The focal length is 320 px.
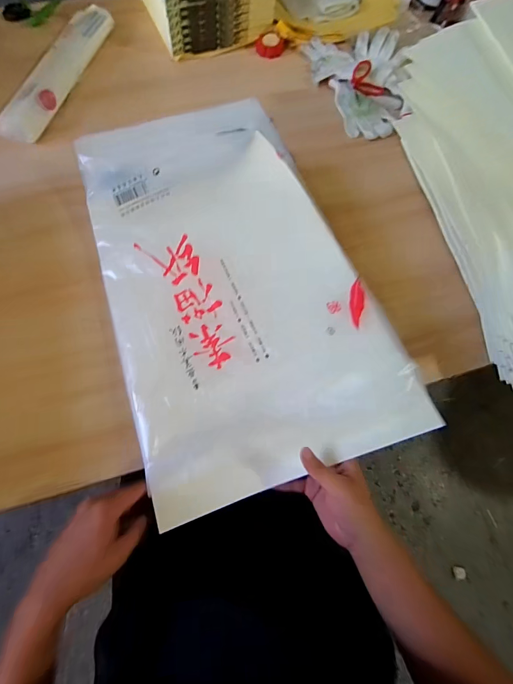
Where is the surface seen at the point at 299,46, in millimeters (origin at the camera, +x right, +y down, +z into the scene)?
(99, -712, 714)

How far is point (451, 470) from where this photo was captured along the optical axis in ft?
4.270

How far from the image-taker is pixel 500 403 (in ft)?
4.550

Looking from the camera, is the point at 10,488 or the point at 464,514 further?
the point at 464,514

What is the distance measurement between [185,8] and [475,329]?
854mm

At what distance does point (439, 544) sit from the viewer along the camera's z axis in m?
1.240

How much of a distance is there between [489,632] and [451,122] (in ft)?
4.840

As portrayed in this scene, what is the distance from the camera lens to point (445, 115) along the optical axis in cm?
52.1

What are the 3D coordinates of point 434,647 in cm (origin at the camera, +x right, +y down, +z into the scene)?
(17.0, 29.5, 37.5)

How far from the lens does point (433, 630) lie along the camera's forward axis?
1.249 feet

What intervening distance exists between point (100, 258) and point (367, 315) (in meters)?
0.425

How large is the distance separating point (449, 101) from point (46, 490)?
826mm

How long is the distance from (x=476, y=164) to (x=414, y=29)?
1.775 feet

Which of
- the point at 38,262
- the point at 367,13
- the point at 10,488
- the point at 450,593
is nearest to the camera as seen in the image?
the point at 10,488

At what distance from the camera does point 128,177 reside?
0.508 meters

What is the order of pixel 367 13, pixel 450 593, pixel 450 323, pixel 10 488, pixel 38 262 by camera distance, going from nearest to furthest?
pixel 10 488
pixel 38 262
pixel 450 323
pixel 367 13
pixel 450 593

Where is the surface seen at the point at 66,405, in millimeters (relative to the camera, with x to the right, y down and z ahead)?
(-280, 89, 453)

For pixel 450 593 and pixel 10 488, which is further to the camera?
pixel 450 593

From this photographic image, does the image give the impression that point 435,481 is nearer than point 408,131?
No

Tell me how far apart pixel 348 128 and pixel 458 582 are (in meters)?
1.416

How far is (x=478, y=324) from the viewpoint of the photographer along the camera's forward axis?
0.563 m

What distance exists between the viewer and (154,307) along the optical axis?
476mm

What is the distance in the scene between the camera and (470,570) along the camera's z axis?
125.6 centimetres
